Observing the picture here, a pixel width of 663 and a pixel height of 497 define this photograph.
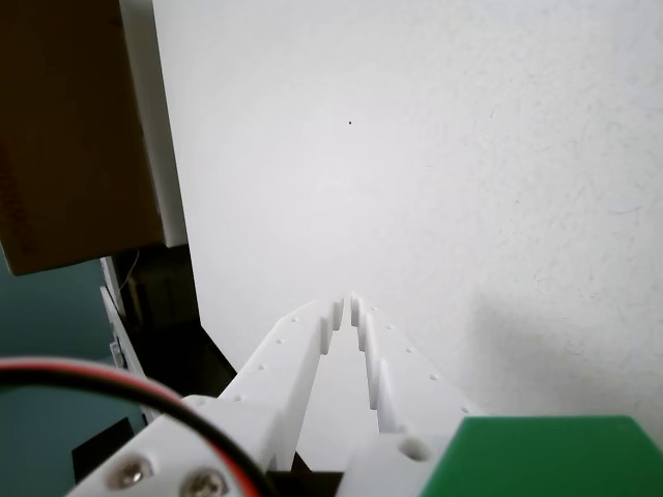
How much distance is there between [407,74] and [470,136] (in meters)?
0.038

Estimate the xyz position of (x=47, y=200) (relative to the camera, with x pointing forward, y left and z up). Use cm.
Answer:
(61.4, 48.2, 9.1)

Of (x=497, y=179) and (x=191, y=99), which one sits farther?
(x=191, y=99)

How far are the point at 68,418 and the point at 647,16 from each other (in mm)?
2785

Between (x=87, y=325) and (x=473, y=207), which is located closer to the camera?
(x=473, y=207)

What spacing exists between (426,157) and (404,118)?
2.0cm

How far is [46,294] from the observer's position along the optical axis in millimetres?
2058

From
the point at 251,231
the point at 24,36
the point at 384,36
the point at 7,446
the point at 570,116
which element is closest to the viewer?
the point at 570,116

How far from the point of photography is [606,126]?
98 millimetres

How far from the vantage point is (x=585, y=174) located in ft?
0.342

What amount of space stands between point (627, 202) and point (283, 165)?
178mm

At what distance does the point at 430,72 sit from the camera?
0.138 meters

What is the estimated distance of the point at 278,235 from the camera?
25.8cm

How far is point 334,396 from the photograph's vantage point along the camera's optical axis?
0.871ft

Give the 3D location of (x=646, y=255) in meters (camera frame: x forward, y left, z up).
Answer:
(0.099, -0.088, 0.000)

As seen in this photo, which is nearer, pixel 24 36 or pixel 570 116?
pixel 570 116

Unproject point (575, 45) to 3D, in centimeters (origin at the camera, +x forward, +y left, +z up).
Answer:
(9.9, -6.8, 5.8)

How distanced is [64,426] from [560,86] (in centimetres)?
275.4

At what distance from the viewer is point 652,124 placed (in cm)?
9.2

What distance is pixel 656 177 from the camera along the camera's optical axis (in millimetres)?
94

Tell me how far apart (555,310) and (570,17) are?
0.090 metres

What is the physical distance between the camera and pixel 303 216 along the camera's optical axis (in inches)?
8.99

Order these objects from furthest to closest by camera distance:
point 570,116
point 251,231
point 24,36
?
point 24,36 → point 251,231 → point 570,116
